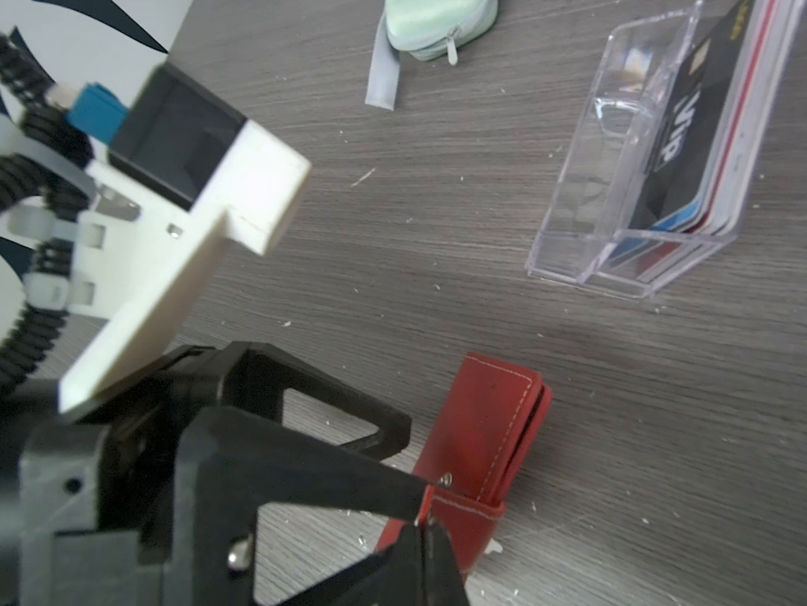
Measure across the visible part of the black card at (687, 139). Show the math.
Physical size ~ 8.7 cm
Edge pixels: (661, 229), (723, 16)
Apparent size = sqrt((723 - 661)**2 + (229 - 16)**2) = 222 px
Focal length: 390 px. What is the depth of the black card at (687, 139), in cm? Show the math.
Depth = focal length * physical size / apparent size = 390 * 8.7 / 222 = 15.3 cm
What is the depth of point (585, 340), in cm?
19.0
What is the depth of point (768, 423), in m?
0.15
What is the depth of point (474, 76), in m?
0.27
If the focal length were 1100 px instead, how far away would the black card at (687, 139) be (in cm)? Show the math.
Depth = focal length * physical size / apparent size = 1100 * 8.7 / 222 = 43.1 cm
